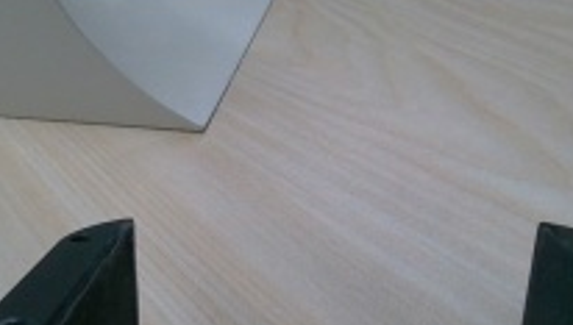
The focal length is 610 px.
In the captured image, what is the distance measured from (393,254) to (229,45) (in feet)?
0.370

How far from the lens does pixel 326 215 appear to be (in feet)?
0.551

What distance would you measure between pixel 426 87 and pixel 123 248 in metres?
0.132

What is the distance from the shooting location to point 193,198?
0.181 metres

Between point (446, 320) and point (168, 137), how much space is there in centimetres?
10.9

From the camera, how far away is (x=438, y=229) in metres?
0.158

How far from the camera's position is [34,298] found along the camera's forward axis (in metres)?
0.069

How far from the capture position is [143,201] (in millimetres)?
184

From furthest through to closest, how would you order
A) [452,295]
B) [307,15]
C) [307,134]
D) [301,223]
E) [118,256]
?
[307,15]
[307,134]
[301,223]
[452,295]
[118,256]

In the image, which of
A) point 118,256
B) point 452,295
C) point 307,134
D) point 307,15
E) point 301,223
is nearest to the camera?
point 118,256

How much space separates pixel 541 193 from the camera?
0.525 feet

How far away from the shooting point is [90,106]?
0.207m

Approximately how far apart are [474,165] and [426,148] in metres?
0.015

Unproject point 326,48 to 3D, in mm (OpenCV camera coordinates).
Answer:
(14, -40, 220)

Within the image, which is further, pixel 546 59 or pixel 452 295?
pixel 546 59

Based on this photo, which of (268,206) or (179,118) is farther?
(179,118)

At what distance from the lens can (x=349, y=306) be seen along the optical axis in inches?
5.77

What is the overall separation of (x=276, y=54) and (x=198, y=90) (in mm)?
31

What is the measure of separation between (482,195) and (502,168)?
0.037 feet

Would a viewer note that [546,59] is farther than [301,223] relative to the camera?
Yes

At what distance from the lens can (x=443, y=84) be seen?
0.196 m

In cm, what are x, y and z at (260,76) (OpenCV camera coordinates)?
(-0.9, -3.0, 21.5)

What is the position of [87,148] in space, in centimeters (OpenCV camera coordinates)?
(-6.8, -0.5, 20.5)
